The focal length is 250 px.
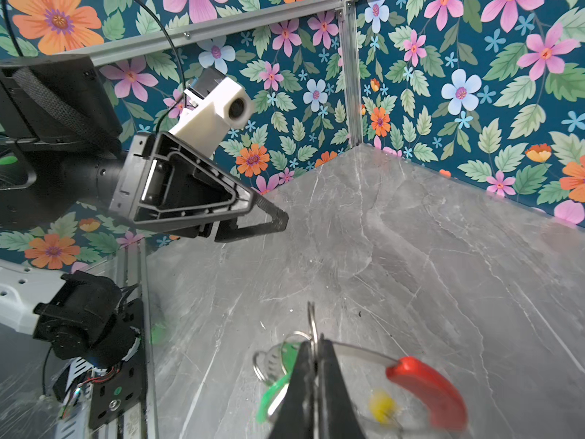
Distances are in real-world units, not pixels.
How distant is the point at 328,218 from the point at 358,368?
0.313 meters

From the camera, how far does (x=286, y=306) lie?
0.436 meters

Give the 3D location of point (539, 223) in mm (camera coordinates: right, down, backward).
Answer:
(463, 7, -421)

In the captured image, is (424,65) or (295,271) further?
(424,65)

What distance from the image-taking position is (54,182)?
227mm

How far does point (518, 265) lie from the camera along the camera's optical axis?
375 mm

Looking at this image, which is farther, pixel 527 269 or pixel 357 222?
pixel 357 222

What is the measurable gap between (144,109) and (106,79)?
0.077 meters

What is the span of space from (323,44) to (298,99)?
15.7 cm

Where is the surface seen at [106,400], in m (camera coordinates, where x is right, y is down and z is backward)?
(-0.265, 0.244, -0.392)

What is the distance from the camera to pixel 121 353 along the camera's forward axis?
425 mm

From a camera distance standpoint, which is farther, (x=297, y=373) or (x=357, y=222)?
(x=357, y=222)

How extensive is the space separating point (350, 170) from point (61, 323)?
0.649m

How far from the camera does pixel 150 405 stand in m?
0.379

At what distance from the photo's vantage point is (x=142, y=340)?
46.0 centimetres

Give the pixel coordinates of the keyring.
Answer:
(363, 353)

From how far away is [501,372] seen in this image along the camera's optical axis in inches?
11.26

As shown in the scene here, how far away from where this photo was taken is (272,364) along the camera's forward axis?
1.219 ft
